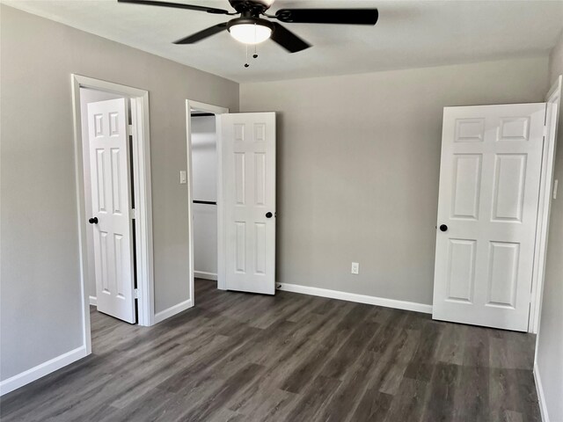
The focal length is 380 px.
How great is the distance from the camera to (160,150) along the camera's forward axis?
357cm

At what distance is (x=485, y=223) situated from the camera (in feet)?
11.5

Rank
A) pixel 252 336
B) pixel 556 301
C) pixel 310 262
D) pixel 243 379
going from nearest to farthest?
pixel 556 301 < pixel 243 379 < pixel 252 336 < pixel 310 262

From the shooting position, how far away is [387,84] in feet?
12.9

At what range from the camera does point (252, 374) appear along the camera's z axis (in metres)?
2.76

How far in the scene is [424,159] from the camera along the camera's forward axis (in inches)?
151

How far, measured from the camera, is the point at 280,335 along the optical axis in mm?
3422

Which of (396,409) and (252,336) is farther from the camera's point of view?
(252,336)

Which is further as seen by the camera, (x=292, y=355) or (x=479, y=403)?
(x=292, y=355)

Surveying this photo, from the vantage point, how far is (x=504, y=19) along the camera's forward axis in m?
2.52

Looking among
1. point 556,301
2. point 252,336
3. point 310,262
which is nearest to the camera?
point 556,301

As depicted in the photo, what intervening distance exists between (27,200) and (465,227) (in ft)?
11.7

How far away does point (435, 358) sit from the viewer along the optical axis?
302 centimetres

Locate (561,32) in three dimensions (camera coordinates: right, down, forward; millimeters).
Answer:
(1983, -1261, 2703)

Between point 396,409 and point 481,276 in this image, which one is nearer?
point 396,409

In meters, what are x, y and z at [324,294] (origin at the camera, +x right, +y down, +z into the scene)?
(0.50, 0.97, 4.45)

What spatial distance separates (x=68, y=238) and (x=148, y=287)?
941mm

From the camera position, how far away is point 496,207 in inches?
137

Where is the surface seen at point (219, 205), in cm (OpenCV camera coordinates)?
(-73, -7, 452)

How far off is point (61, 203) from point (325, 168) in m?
2.63

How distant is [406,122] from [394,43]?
103 centimetres

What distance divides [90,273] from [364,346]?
113 inches

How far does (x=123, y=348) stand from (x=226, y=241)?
1739mm
